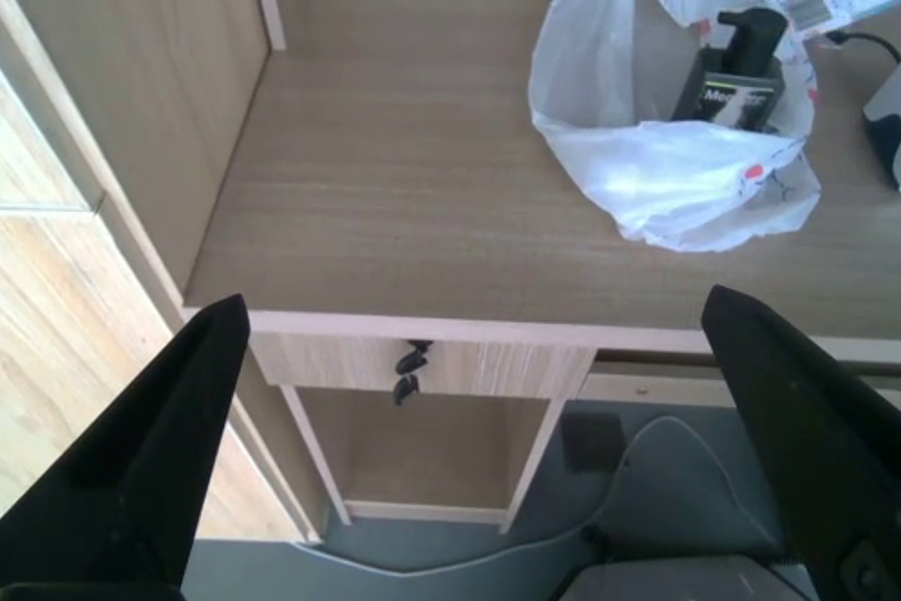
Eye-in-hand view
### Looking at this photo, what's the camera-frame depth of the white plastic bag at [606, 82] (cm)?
approximately 55.6 centimetres

